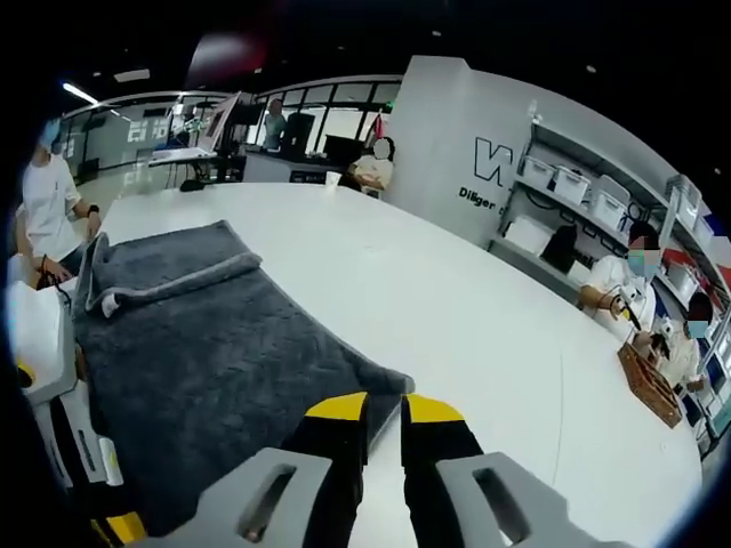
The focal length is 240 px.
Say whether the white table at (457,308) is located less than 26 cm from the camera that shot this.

Nope.

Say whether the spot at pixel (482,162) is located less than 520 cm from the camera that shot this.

Yep.

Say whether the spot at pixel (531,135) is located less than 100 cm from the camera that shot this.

Nope.

